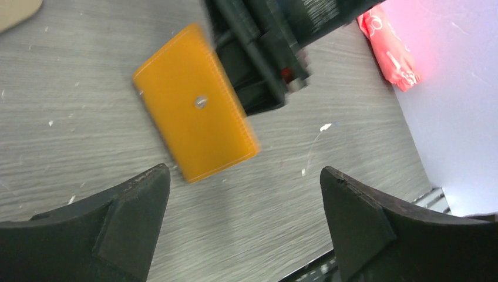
Distance from the claw tips to the card holder at (192, 104) is estimated at 67 millimetres.
